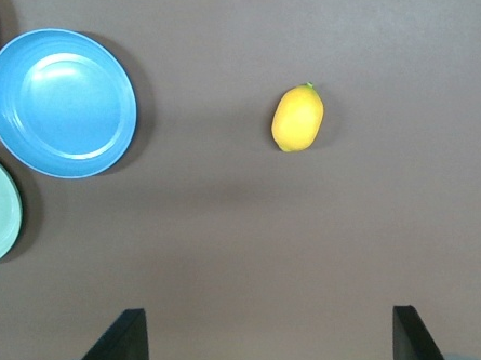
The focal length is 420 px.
If the picture stays fixed, which way must the frame move to put the blue plate located at (62, 109) in the centre, right or left?
left

Would a negative result for the width of the blue plate located at (62, 109) minus the width of the lemon indicate a calculation mistake?
yes

Suppose a gap were cut just big enough for the blue plate located at (62, 109) to drop through. Could the lemon be dropped through it?
yes

